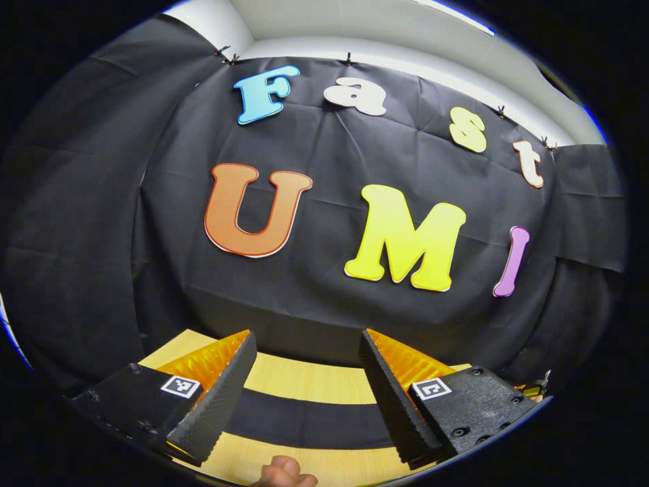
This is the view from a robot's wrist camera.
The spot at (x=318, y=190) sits 58.3cm from the camera.
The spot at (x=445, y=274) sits 56.4cm from the camera.
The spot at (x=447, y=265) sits 56.5cm from the camera.
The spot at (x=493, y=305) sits 56.3cm from the camera.
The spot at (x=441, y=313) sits 56.0cm from the camera.
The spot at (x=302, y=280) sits 57.3cm from the camera.
